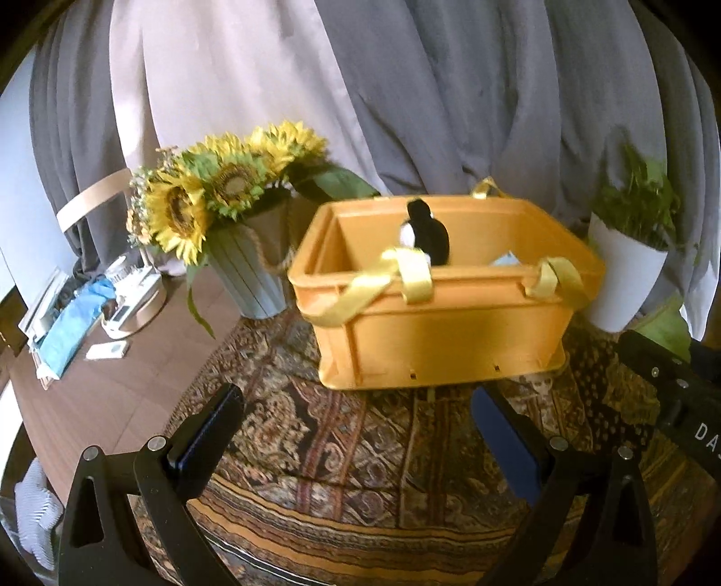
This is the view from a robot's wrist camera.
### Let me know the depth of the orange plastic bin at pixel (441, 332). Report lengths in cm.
The depth is 24.0 centimetres.

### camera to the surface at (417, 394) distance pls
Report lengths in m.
0.277 metres or so.

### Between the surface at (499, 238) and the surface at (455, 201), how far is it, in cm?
Roughly 8.5 centimetres in a straight line.

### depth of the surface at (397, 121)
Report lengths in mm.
341 millimetres or so.

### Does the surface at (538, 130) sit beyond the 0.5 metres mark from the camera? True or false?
False

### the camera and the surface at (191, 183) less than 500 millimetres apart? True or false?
True

